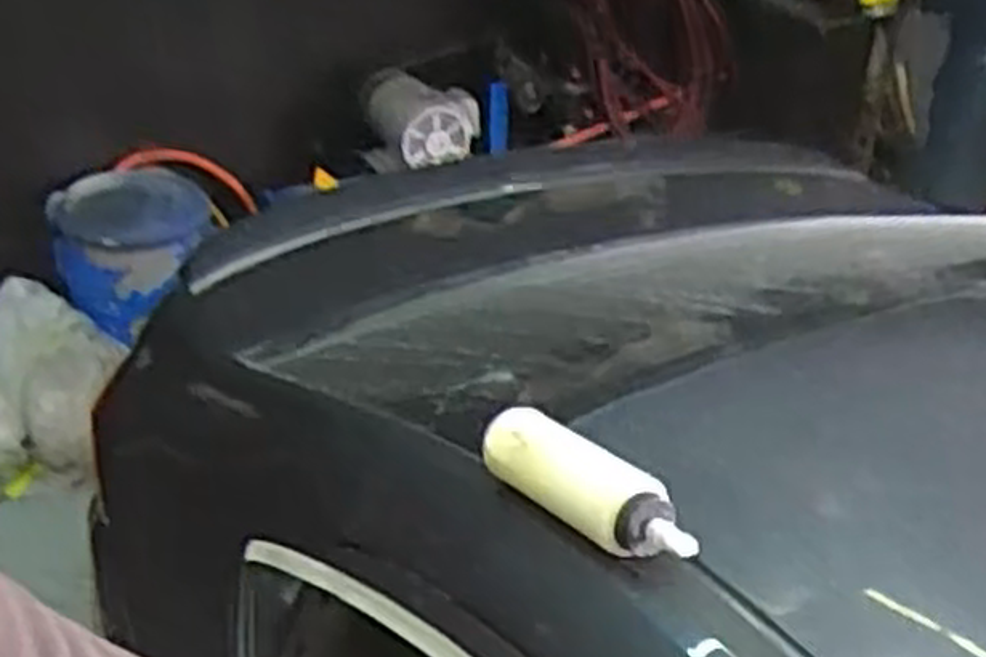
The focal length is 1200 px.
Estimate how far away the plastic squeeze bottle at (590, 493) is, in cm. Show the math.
Edge pixels: (485, 430), (699, 555)
Real span ≈ 16.3 cm
Apparent span = √((699 - 485)² + (555 - 430)²) = 248 px
Distance = focal length · real span / apparent span = 1200 · 16.3 / 248 = 78.9 cm
